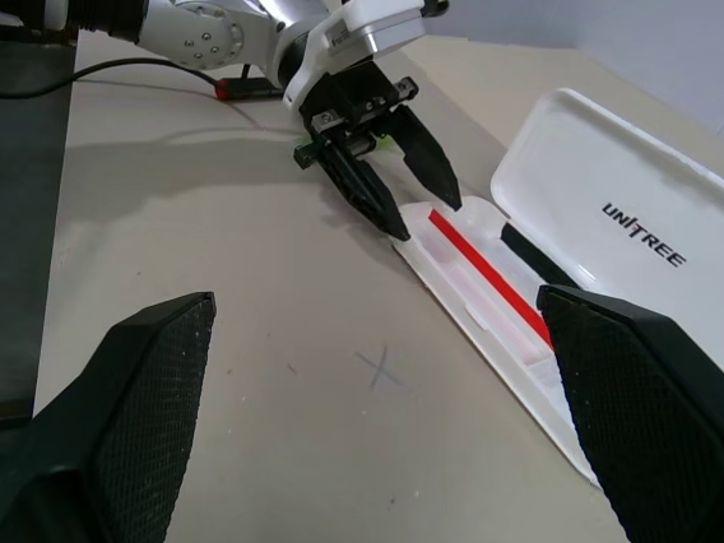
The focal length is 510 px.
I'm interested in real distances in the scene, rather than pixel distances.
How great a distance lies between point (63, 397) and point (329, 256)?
26.1 cm

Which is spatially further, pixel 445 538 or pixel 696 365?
pixel 445 538

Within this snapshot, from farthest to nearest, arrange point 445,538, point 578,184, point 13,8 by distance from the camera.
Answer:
point 578,184 → point 13,8 → point 445,538

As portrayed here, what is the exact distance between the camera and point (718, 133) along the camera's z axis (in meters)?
0.708

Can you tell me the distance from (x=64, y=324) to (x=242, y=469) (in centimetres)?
11.8

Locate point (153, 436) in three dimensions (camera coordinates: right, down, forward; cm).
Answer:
(-2.9, 2.3, 7.0)

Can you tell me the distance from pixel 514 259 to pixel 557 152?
79 mm

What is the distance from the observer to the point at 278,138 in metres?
0.418

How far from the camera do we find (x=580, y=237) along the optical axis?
34.3 cm

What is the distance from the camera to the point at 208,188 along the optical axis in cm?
34.7

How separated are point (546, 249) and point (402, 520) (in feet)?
0.730

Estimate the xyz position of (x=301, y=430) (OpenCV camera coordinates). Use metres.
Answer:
(-0.027, 0.071, 0.226)

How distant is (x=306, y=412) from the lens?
0.766 feet

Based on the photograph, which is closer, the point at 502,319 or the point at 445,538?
the point at 445,538

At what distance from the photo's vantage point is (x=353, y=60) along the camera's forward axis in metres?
0.278

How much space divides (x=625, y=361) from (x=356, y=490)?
16.0 centimetres

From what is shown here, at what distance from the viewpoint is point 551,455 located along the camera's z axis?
244 millimetres

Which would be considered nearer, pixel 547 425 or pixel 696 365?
pixel 696 365

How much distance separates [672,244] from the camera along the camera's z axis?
0.300 metres

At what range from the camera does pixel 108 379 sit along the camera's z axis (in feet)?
0.210

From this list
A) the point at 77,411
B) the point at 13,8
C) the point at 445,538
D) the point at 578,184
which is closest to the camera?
the point at 77,411

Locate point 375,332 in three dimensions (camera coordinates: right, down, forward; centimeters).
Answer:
(0.7, 3.4, 28.1)
